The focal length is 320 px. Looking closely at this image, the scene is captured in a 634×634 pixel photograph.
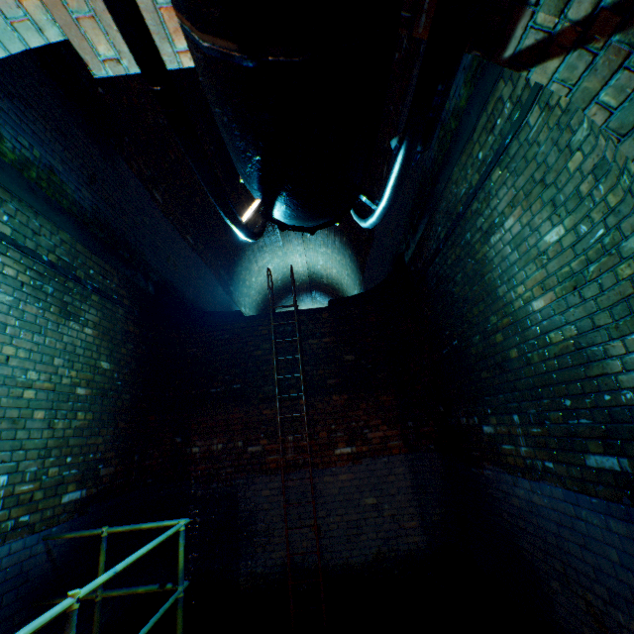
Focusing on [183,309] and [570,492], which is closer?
[570,492]

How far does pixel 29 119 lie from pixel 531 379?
5.68 meters

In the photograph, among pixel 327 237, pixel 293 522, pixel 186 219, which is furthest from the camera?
pixel 327 237

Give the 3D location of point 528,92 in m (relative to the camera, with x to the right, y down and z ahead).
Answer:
(1.52, -1.61, 2.28)

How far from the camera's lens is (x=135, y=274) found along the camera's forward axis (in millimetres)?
5164

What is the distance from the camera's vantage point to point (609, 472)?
1989 millimetres

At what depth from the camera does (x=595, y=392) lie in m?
2.02

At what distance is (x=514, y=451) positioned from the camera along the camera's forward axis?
300 cm

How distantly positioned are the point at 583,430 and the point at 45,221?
5.35 metres

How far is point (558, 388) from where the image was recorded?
7.70ft

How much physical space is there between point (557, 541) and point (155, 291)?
245 inches

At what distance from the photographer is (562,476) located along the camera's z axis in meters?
2.41

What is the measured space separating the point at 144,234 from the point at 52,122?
2.02 meters

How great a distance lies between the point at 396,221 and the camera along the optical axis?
599 centimetres

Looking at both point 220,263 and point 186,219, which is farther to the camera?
point 220,263

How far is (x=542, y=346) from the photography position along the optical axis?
2.46 m

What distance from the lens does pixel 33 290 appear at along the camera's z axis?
3.27 meters

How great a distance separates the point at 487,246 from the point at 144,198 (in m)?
5.67

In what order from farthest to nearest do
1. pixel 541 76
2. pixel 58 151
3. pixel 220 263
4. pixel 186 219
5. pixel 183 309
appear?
pixel 220 263 > pixel 186 219 > pixel 183 309 > pixel 58 151 > pixel 541 76

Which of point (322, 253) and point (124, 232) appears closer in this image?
point (124, 232)

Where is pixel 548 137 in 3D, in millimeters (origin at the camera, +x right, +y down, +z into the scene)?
(1569, -1220, 2150)

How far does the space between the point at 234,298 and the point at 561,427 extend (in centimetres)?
1020

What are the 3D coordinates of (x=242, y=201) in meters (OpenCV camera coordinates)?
(-2.25, -3.48, 9.55)
